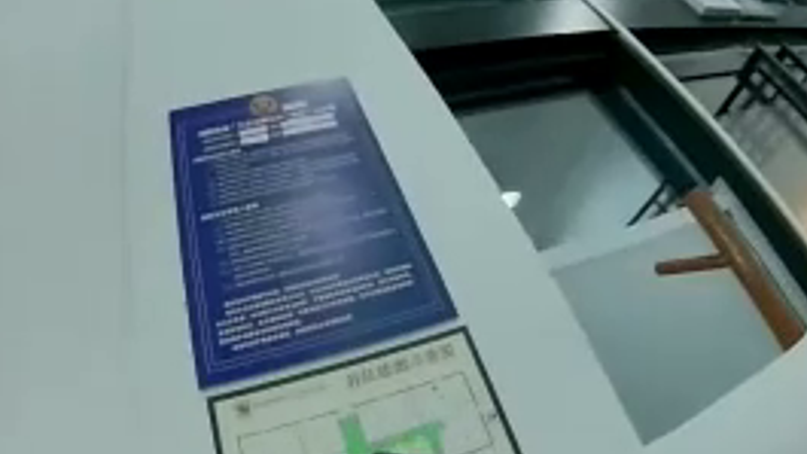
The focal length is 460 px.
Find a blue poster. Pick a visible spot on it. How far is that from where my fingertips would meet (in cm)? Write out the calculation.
Where the fingertips would meet: pixel (400, 443), depth ≈ 11.0 cm
Blue poster: pixel (306, 260), depth ≈ 55.4 cm
Forward = object depth − fingertip depth = 55.4 − 11.0 = 44.4 cm
Right of the fingertips ≈ -8.4 cm
Down from the fingertips ≈ -1.8 cm
Total distance = √(forward² + right² + down²) = √(44.4² + (-8.4)² + (-1.8)²) = 45.2 cm
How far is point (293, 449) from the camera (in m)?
0.435
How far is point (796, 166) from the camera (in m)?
1.316
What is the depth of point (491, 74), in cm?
140.8
